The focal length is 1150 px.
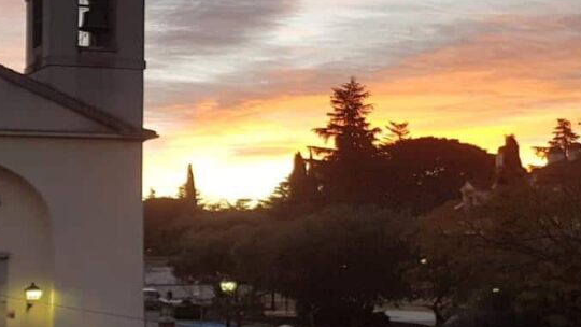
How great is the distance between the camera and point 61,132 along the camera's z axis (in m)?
24.2

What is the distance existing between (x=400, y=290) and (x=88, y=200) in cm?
2036

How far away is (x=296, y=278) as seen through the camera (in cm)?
4266

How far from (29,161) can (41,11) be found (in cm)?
392

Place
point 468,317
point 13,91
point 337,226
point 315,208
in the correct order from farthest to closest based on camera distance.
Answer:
1. point 315,208
2. point 337,226
3. point 468,317
4. point 13,91

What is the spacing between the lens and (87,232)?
24515 millimetres

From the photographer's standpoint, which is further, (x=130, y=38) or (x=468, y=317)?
(x=468, y=317)

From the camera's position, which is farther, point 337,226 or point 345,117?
point 345,117

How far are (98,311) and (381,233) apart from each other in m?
20.0

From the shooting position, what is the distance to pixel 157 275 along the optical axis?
7194 centimetres

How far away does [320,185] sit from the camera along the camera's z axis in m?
73.8

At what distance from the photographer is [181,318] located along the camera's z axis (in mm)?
52435

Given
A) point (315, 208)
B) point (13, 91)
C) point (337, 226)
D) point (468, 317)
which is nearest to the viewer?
point (13, 91)

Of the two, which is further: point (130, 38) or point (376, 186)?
point (376, 186)

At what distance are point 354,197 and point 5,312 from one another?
49.6 meters

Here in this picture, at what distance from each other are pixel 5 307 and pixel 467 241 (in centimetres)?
1146

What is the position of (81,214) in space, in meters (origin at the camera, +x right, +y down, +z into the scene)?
(-4.50, 1.10, 24.44)

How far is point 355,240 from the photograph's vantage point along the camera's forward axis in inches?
1676

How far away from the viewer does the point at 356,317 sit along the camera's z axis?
144ft

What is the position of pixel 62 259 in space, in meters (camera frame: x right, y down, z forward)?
(-4.85, 2.06, 24.20)

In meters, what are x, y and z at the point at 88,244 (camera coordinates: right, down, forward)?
(-4.34, 1.75, 24.49)

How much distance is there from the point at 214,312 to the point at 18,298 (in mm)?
29406

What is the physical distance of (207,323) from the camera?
166 feet
